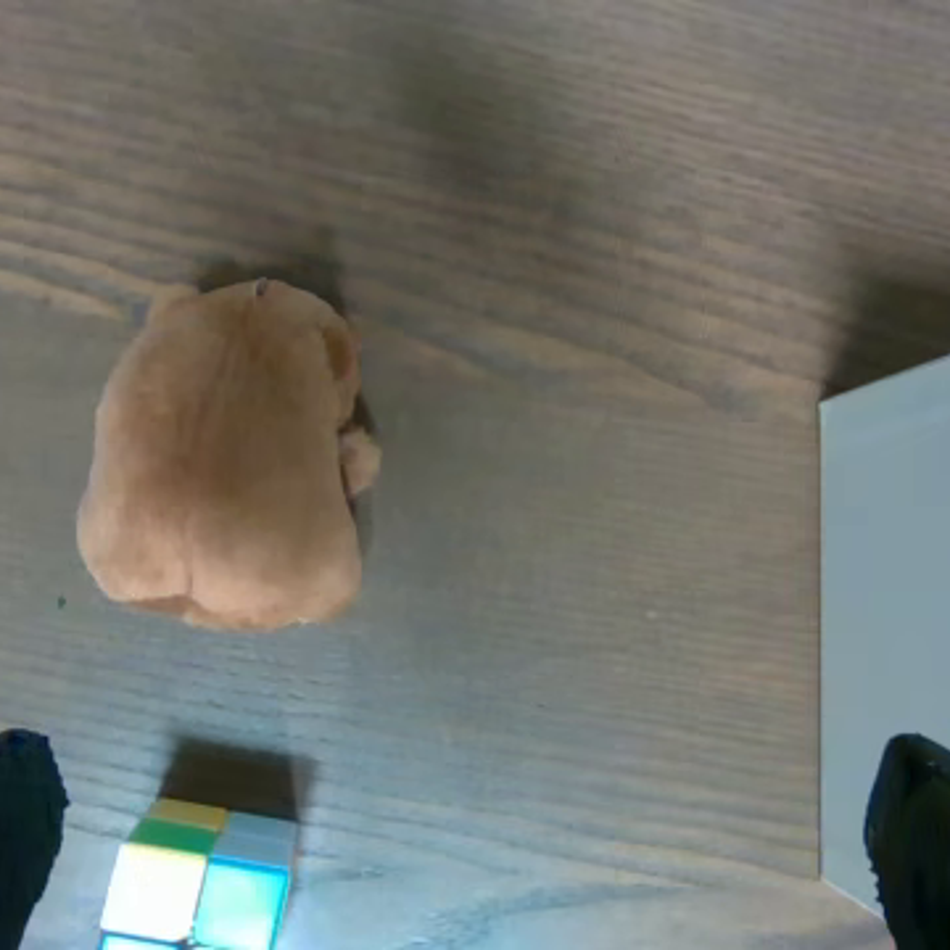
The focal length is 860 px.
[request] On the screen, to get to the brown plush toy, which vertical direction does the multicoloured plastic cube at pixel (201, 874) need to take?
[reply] Up.
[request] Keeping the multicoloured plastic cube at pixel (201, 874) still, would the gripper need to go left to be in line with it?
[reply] Yes.
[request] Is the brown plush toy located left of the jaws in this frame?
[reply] Yes.
